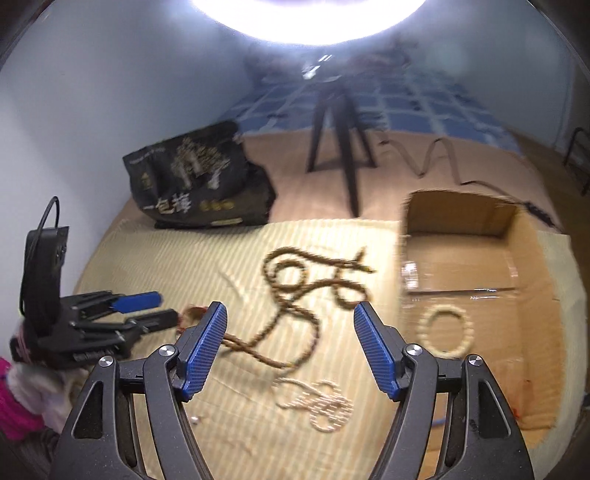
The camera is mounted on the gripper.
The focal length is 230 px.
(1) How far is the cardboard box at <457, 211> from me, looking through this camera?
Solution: About 202 millimetres.
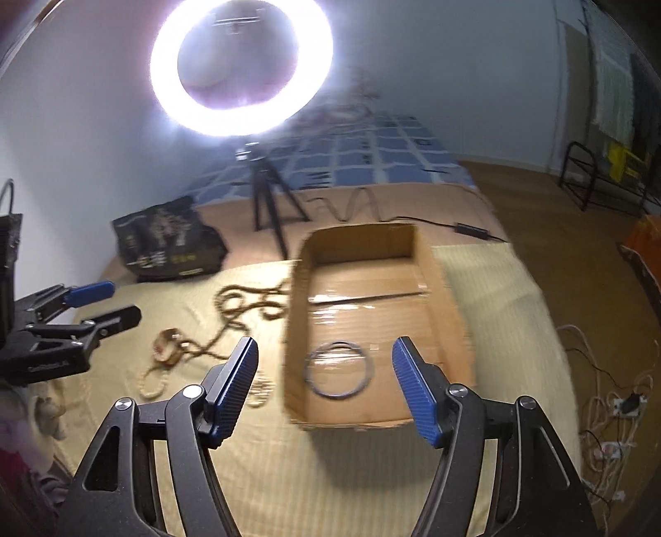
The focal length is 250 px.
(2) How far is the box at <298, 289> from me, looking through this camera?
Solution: About 311 millimetres.
